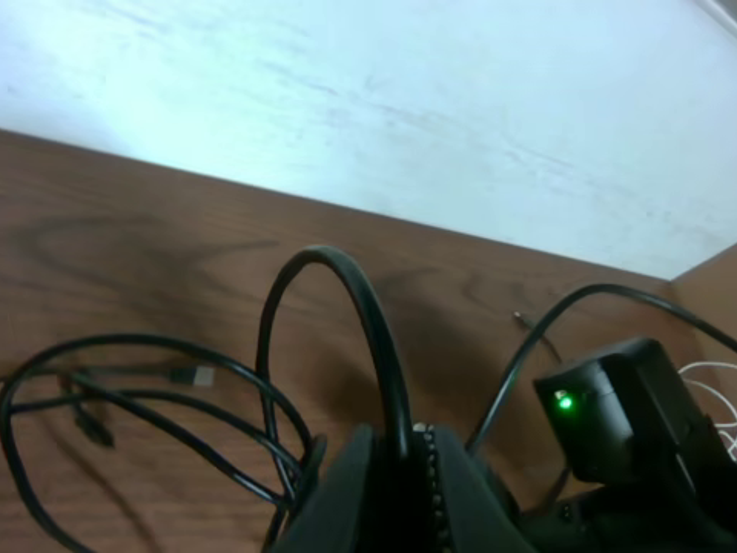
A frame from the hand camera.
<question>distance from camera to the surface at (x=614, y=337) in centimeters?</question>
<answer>73.8</answer>
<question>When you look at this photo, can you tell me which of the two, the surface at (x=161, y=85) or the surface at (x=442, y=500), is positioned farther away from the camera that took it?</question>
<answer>surface at (x=161, y=85)</answer>
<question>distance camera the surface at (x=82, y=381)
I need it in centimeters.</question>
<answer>36.1</answer>
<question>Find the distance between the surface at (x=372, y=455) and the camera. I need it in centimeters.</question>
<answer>8.1</answer>
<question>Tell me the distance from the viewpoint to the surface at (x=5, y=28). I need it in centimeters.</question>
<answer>35.6</answer>
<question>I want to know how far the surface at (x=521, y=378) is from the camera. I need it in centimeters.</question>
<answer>58.6</answer>
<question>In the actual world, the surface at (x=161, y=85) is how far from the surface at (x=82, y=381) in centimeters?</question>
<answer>23.5</answer>
